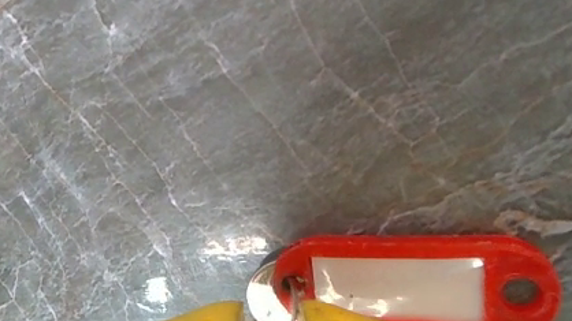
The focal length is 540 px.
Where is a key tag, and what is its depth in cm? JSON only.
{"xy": [464, 291], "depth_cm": 9.0}
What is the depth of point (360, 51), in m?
0.088
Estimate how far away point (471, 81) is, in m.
0.084
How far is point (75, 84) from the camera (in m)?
0.110
